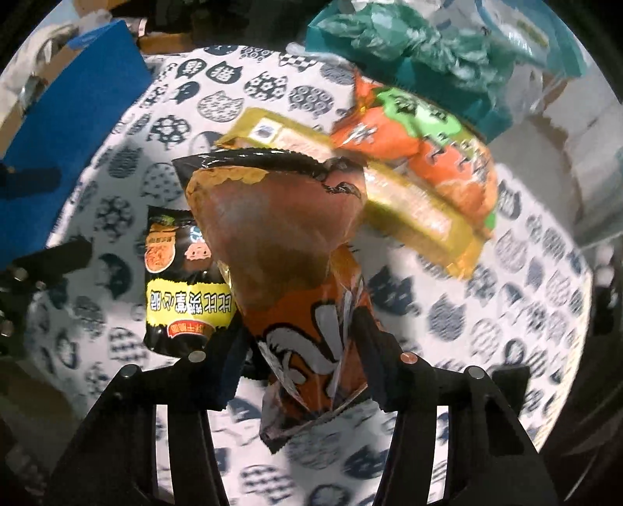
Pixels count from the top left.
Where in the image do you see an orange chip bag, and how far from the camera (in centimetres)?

x=280, y=241, 9 cm

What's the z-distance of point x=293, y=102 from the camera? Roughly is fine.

19 cm from the camera.

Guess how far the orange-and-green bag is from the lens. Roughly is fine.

12 cm, roughly.

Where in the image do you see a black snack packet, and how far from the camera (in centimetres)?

x=183, y=280, 13 cm

